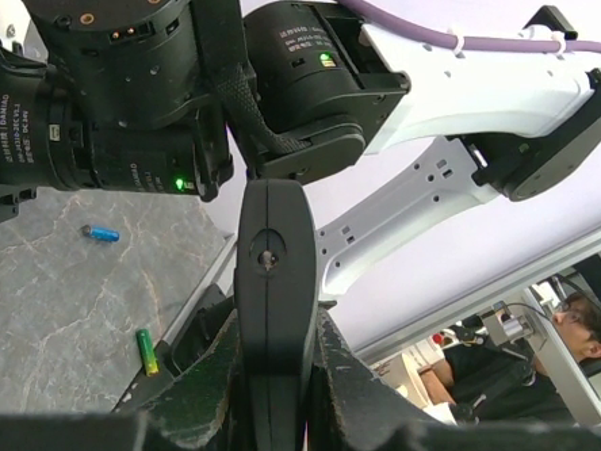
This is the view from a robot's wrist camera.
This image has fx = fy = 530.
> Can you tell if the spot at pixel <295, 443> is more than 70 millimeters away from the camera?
yes
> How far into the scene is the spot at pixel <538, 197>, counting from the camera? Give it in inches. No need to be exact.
about 33 inches
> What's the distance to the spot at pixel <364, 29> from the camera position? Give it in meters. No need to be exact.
about 0.28 meters
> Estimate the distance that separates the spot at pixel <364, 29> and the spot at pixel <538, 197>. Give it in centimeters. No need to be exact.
about 65 centimeters
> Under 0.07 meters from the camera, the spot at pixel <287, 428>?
no
